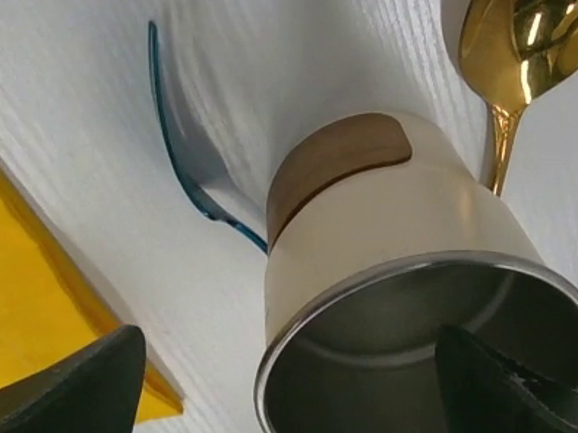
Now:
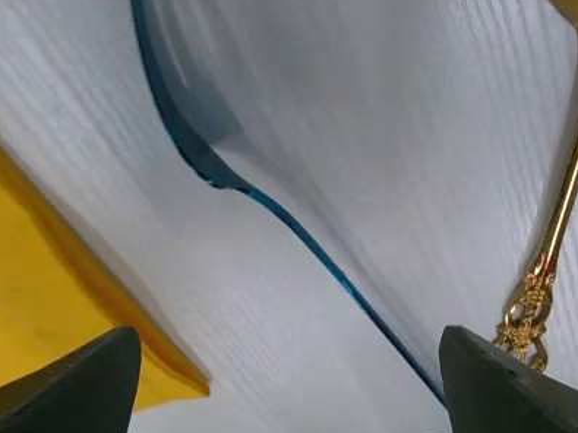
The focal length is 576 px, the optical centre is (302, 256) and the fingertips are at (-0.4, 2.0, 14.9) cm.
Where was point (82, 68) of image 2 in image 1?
[97, 122]
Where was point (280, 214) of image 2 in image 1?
[258, 243]
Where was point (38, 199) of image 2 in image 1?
[44, 232]
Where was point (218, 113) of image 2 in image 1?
[207, 161]
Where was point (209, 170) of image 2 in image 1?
[202, 206]
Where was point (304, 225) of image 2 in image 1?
[272, 252]
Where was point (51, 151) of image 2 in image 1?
[61, 191]
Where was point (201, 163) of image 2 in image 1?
[194, 200]
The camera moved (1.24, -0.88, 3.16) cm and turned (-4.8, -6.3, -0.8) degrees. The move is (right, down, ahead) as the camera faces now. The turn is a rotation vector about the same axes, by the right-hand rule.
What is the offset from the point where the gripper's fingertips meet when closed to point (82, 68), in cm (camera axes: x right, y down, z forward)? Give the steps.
Same point in image 1: (97, 122)
Lens distortion: small
With the camera's turn undone = (97, 122) rotated by (4.8, 6.3, 0.8) degrees = (164, 73)
Shift in x = 164 - 82 = 82 px
Pixels from centre = 164 - 302 = -138 px
Depth = (focal length * move right - pixels from centre * move ahead) / shift = (576 * 1.24 - (-138) * 3.16) / 82 = (714.24 - (-436.08)) / 82 = 1150.32 / 82 = 14.0 cm
Right of the camera = (x - centre x) * depth / focal length = (82 - 302) * 14.0 / 576 = -5.3 cm
Down from the camera = (y - centre y) * depth / focal length = (68 - 256) * 14.0 / 576 = -4.6 cm
Offset = (right, down, depth) - fingertips = (-5.3, -4.6, 14.0) - (-0.4, 2.0, 14.9) = (-4.9, -6.6, -0.9) cm
Between the fingers? no
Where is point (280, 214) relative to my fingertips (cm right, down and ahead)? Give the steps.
Same point in image 1: (258, 243)
Lens distortion: small
With the camera's turn undone = (258, 243) rotated by (4.8, 6.3, 0.8) degrees = (322, 194)
Shift in x = 322 - 280 = 42 px
Pixels from centre = 322 - 302 = 20 px
Depth = (focal length * move right - pixels from centre * move ahead) / shift = (576 * 1.24 - 20 * 3.16) / 42 = (714.24 - 63.2) / 42 = 651.04 / 42 = 15.5 cm
Right of the camera = (x - centre x) * depth / focal length = (280 - 302) * 15.5 / 576 = -0.6 cm
Down from the camera = (y - centre y) * depth / focal length = (214 - 256) * 15.5 / 576 = -1.1 cm
Offset = (right, down, depth) - fingertips = (-0.6, -1.1, 15.5) - (-0.4, 2.0, 14.9) = (-0.2, -3.1, 0.6) cm
Between the fingers? no
